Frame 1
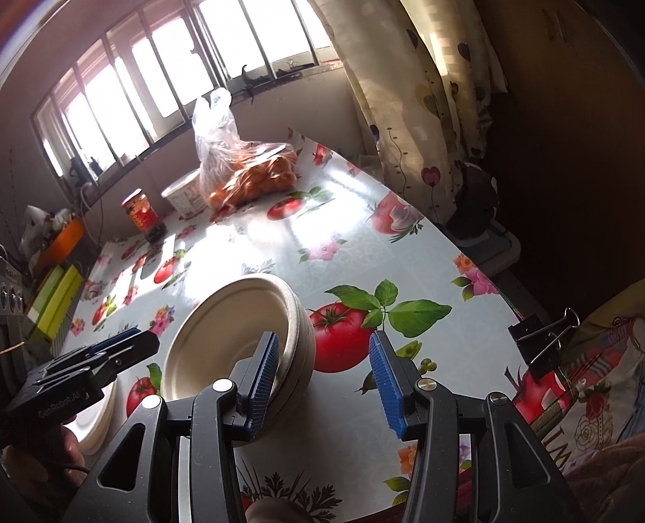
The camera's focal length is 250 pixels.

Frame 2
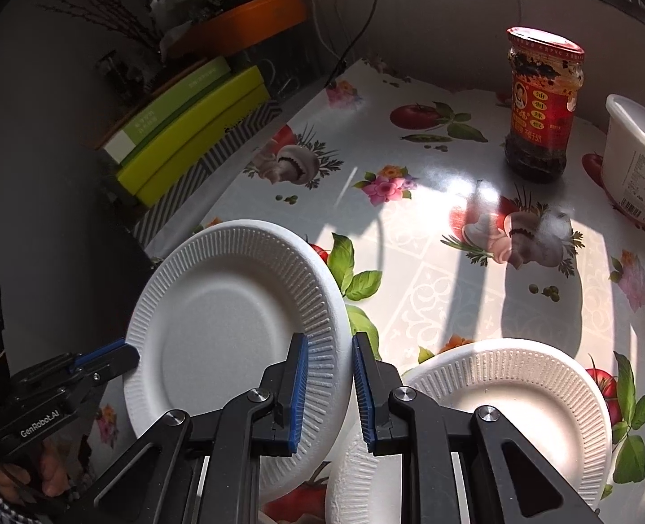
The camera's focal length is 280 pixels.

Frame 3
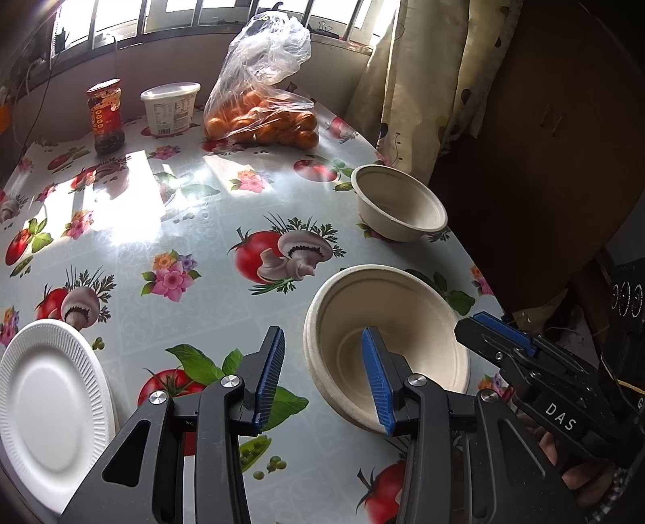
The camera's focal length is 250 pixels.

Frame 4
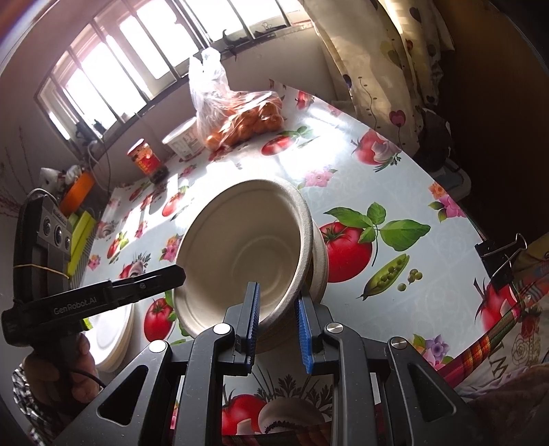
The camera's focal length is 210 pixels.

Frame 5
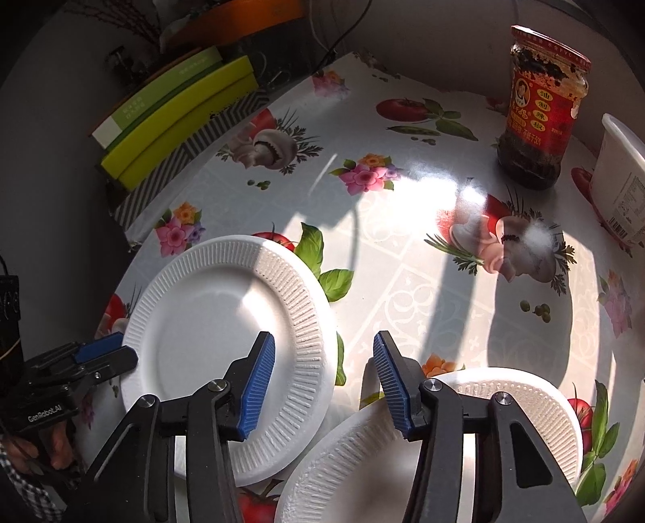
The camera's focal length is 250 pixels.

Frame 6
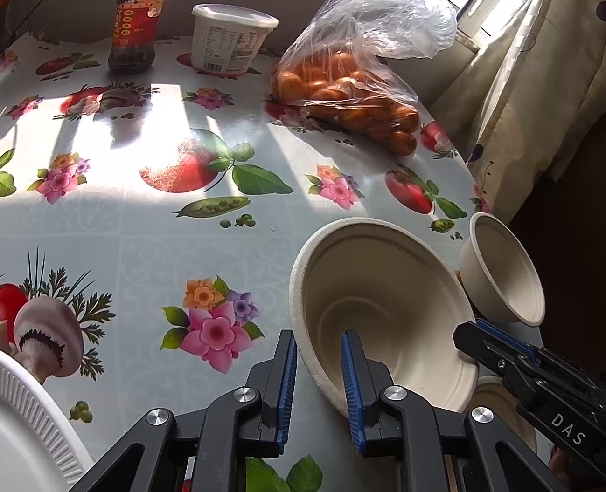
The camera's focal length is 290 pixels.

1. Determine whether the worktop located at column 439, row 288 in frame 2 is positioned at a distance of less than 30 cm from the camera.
yes
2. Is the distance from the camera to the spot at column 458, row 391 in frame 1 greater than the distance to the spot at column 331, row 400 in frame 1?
no
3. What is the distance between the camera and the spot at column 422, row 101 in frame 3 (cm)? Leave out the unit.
42.8
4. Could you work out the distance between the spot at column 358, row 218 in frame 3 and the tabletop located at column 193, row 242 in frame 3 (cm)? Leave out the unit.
20.1
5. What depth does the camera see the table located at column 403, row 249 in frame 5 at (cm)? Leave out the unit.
15.2
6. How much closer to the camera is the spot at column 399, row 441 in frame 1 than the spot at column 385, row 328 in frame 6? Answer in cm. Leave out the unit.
5.9
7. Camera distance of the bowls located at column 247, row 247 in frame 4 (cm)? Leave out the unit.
19.4
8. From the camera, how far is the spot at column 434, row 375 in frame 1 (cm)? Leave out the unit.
15.3
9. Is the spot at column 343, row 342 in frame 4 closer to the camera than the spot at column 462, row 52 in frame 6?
yes
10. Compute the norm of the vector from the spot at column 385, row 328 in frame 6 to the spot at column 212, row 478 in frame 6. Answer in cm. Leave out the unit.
16.4
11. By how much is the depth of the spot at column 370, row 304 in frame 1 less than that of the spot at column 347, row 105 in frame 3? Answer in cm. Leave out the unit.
44.0
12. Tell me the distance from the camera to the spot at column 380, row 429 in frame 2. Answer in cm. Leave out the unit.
6.6
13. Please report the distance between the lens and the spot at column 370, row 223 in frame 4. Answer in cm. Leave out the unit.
19.9
